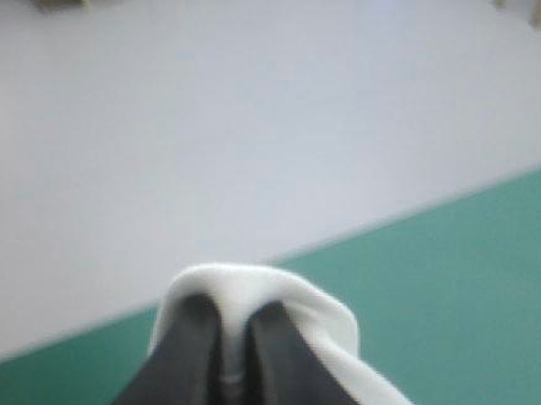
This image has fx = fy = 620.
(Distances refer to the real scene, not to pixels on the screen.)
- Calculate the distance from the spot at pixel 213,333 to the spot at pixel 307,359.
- 0.016 m.
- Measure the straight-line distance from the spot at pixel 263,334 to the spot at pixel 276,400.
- 0.018 m.
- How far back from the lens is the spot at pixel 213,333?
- 0.099 m.
